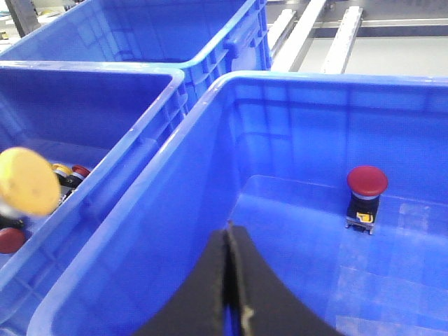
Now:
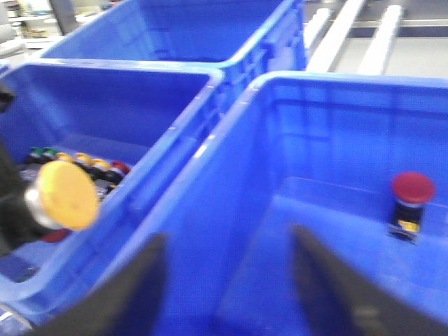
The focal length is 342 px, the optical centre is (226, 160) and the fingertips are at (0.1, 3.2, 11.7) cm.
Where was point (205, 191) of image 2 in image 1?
[165, 192]
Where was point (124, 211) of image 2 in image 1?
[81, 215]
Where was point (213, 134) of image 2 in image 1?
[174, 135]
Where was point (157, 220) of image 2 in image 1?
[113, 224]
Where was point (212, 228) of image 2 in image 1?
[173, 229]
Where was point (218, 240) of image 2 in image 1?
[179, 241]
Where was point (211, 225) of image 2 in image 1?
[172, 226]
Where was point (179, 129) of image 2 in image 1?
[139, 131]
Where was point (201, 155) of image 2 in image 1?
[160, 155]
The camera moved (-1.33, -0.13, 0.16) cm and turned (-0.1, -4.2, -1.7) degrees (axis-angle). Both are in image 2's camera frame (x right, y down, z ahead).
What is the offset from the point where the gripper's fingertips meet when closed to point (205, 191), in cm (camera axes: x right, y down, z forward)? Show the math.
Match in image 1: (165, 192)
Lens distortion: small
Without the rotation = (165, 192) rotated by (0.1, 4.2, 1.7) degrees = (190, 190)
Shift in x = 190 - 205 = -15 px
Pixels from centre = 190 - 226 = -36 px
Depth = (focal length · move right - pixels from centre · move ahead) / shift = (342 · (-1.33) - (-36) · 0.16) / (-15) = (-454.86 - (-5.76)) / (-15) = -449.1 / (-15) = 29.9 cm
Right of the camera = (x - centre x) · depth / focal length = (205 - 226) · 29.9 / 342 = -1.8 cm
Down from the camera = (y - centre y) · depth / focal length = (191 - 160) · 29.9 / 342 = 2.7 cm
From the fingertips = (right, down, depth) - fingertips = (-1.8, 2.7, 29.9) - (0.1, 3.2, 11.7) = (-1.9, -0.5, 18.2) cm
Would the fingertips close on that exact spot? no
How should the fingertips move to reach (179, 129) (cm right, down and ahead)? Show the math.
Match in image 1: (139, 131)
Lens distortion: small
Without the rotation = (139, 131) rotated by (0.1, 4.2, 1.7) degrees = (166, 129)
Shift in x = 166 - 179 = -13 px
Pixels from centre = 166 - 226 = -60 px
Depth = (focal length · move right - pixels from centre · move ahead) / shift = (342 · (-1.33) - (-60) · 0.16) / (-13) = (-454.86 - (-9.6)) / (-13) = -445.26 / (-13) = 34.3 cm
Right of the camera = (x - centre x) · depth / focal length = (179 - 226) · 34.3 / 342 = -4.7 cm
Down from the camera = (y - centre y) · depth / focal length = (129 - 160) · 34.3 / 342 = -3.1 cm
From the fingertips = (right, down, depth) - fingertips = (-4.7, -3.1, 34.3) - (0.1, 3.2, 11.7) = (-4.8, -6.3, 22.6) cm
Would the fingertips close on that exact spot? no
